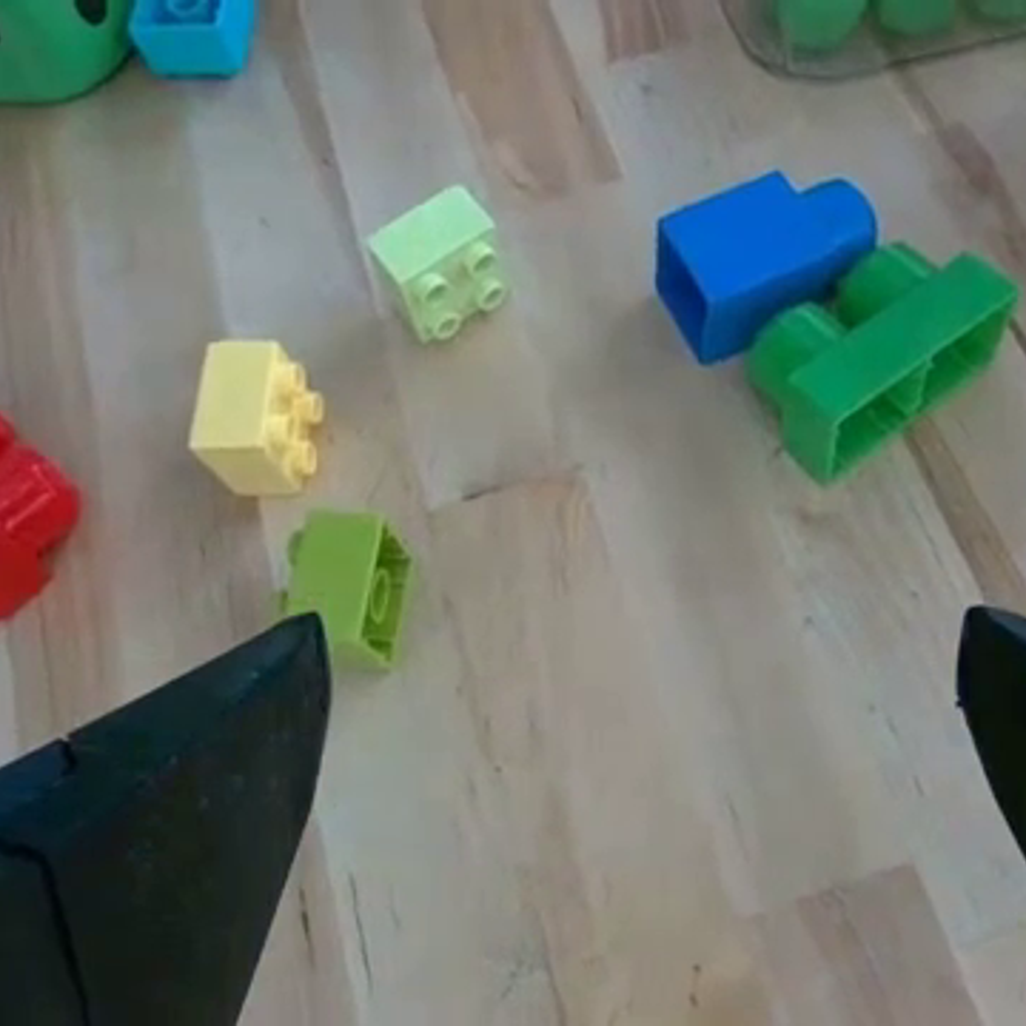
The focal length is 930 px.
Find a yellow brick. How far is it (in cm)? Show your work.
Pixel: (257, 414)
Edge pixels: (246, 495), (270, 343)
Size in pixels = sqrt((270 - 246)**2 + (495 - 343)**2) = 154 px
Real size ~ 4.2 cm
Depth = focal length * real size / size in pixels = 930 * 4.2 / 154 = 25.4 cm
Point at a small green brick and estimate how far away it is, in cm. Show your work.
Pixel: (434, 255)
Edge pixels: (413, 209), (475, 315)
Size in pixels = sqrt((475 - 413)**2 + (315 - 209)**2) = 123 px
Real size ~ 3.5 cm
Depth = focal length * real size / size in pixels = 930 * 3.5 / 123 = 26.5 cm
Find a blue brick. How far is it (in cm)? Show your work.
Pixel: (765, 243)
Edge pixels: (668, 305), (856, 192)
Size in pixels = sqrt((856 - 668)**2 + (305 - 192)**2) = 219 px
Real size ~ 6.0 cm
Depth = focal length * real size / size in pixels = 930 * 6.0 / 219 = 25.5 cm
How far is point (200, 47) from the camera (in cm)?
31.1
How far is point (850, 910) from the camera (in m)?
0.213
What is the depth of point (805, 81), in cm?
30.9
